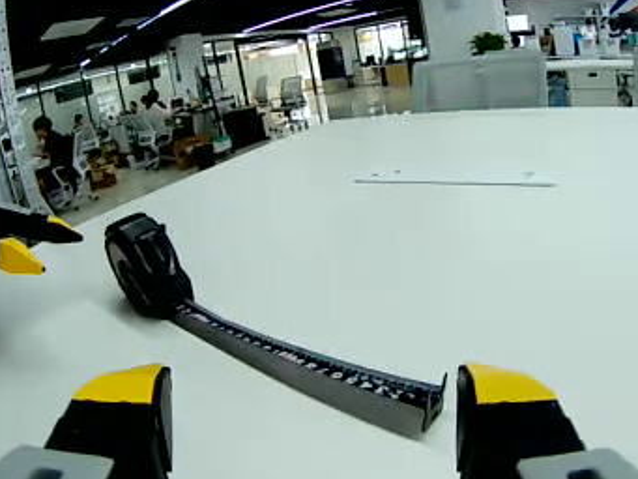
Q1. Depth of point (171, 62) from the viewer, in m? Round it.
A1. 4.71 m

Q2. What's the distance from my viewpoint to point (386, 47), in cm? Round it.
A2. 457 cm

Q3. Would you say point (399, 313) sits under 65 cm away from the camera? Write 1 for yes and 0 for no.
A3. 1

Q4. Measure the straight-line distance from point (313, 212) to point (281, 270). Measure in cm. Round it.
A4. 15 cm

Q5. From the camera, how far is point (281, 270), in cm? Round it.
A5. 37 cm

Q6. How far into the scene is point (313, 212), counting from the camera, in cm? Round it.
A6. 50 cm

